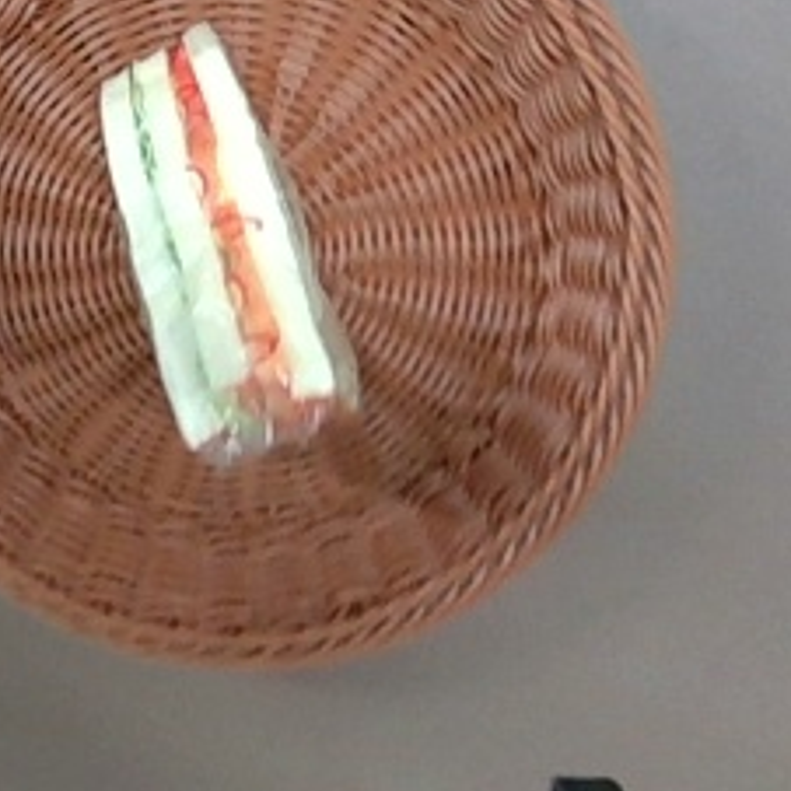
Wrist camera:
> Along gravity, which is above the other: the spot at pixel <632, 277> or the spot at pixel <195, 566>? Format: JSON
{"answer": "spot at pixel <632, 277>"}
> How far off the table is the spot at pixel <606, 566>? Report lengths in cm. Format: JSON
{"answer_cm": 0.0}
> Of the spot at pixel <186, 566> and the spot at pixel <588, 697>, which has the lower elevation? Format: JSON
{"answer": "spot at pixel <588, 697>"}
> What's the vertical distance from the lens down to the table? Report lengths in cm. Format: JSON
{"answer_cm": 50.5}
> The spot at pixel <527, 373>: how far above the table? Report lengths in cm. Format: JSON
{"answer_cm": 1.9}
